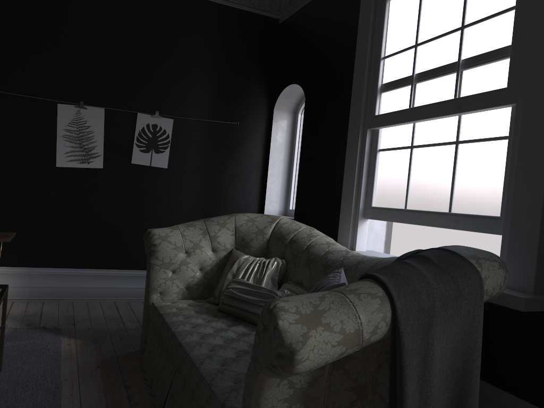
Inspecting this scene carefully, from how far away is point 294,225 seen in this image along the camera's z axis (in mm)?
3753

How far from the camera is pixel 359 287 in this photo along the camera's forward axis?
153 cm

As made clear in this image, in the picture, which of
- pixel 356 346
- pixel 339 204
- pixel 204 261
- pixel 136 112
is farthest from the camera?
pixel 136 112

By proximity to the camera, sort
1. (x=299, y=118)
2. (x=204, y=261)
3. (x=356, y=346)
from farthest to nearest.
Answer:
1. (x=299, y=118)
2. (x=204, y=261)
3. (x=356, y=346)

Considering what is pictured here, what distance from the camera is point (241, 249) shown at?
3795 mm

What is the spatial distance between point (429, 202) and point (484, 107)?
731mm

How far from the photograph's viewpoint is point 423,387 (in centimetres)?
149

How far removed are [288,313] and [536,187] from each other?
5.42 ft

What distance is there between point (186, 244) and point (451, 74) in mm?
2257

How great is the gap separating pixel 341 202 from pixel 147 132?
2.51 m

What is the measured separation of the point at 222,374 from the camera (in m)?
2.15

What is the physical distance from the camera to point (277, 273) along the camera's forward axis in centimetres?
344

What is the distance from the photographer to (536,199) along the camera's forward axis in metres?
2.36

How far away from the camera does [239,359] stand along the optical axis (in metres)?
2.33

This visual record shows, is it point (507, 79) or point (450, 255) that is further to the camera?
point (507, 79)

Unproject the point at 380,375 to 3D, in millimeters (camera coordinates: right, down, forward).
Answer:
(392, 589, 1707)

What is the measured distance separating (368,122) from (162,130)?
8.46ft

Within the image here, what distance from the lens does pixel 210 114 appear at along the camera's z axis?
5604 mm

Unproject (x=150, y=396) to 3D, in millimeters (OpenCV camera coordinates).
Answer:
(-741, 1113, 2863)

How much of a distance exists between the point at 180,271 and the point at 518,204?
7.79 ft

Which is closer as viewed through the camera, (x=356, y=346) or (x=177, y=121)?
(x=356, y=346)

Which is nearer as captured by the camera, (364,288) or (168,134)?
(364,288)

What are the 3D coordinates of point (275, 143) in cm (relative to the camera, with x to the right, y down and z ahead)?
(5, -88, 587)
